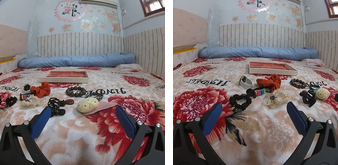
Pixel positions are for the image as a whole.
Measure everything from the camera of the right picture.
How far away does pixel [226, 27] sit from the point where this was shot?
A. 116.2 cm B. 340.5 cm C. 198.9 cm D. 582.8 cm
A. 116.2 cm
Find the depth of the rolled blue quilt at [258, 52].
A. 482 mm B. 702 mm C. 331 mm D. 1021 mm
D. 1021 mm
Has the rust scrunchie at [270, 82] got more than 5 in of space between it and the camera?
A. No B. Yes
B. Yes
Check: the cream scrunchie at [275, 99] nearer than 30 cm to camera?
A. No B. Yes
B. Yes
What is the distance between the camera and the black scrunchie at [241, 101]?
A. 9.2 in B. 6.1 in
A. 9.2 in
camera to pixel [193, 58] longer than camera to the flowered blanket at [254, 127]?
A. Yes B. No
A. Yes
